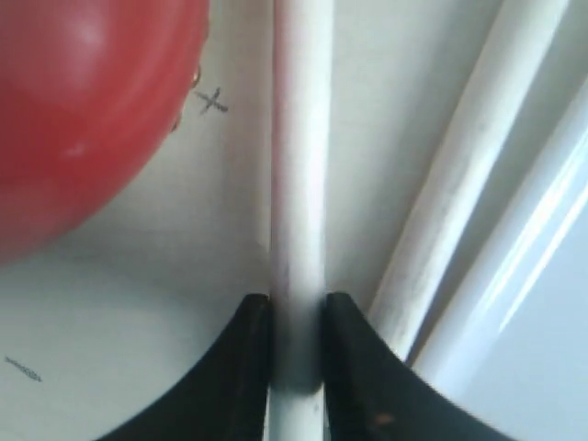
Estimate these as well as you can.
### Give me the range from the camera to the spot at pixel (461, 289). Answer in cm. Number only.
12.6

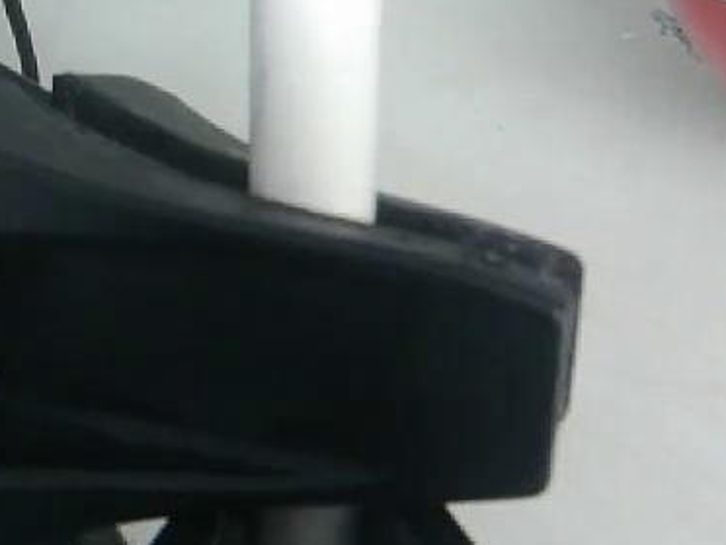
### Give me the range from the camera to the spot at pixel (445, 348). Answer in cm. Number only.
9.0

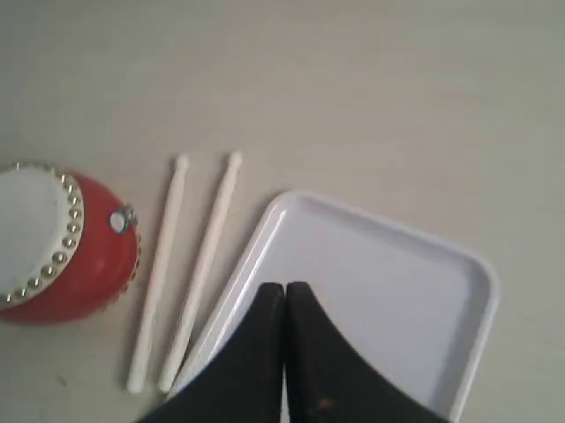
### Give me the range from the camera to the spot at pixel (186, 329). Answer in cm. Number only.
36.6

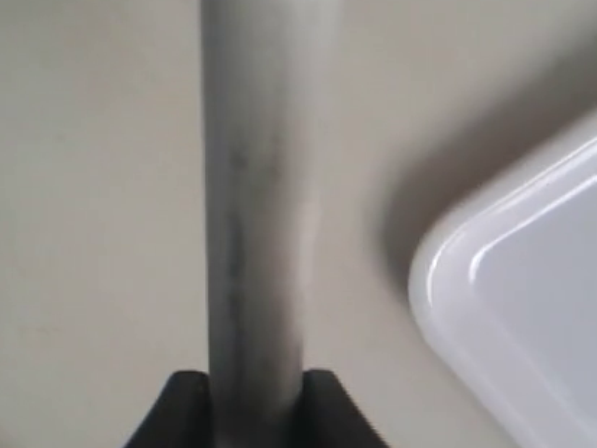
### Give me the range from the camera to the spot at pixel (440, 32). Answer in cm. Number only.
18.0

